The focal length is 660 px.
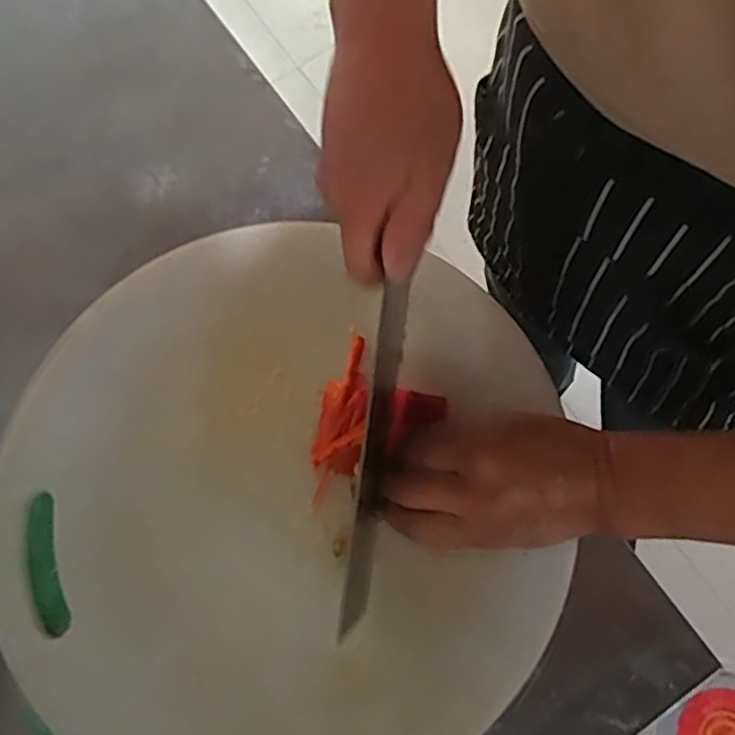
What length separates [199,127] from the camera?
54.1 cm

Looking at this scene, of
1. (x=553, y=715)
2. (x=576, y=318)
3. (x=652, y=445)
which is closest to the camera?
(x=652, y=445)

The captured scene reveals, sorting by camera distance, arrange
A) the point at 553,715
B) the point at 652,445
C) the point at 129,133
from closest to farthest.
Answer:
the point at 652,445, the point at 553,715, the point at 129,133

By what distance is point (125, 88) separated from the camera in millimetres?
569

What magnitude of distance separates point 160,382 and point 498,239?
29.8cm

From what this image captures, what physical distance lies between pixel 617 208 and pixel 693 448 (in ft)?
0.456

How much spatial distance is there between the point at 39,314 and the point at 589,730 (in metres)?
0.476

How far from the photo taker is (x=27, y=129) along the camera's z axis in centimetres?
56.9

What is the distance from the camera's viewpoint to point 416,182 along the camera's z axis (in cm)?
32.4

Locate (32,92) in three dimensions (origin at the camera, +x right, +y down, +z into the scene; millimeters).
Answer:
(-279, -230, 580)

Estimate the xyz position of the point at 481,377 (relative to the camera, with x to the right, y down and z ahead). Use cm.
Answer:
(7.9, 0.7, 44.8)

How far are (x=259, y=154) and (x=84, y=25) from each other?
21.0 centimetres

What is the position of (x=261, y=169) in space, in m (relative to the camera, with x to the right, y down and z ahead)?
(-0.081, -0.153, 0.523)

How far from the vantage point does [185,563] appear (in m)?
0.433

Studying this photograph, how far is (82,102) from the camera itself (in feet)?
1.869

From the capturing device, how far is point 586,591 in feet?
1.316

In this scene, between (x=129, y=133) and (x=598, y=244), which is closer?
(x=598, y=244)

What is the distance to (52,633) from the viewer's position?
416 millimetres

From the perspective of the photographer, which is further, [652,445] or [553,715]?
[553,715]

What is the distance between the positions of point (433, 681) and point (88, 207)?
0.432 metres

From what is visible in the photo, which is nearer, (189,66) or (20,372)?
(20,372)

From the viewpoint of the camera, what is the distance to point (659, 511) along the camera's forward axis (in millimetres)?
332

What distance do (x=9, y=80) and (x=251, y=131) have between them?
0.728 ft
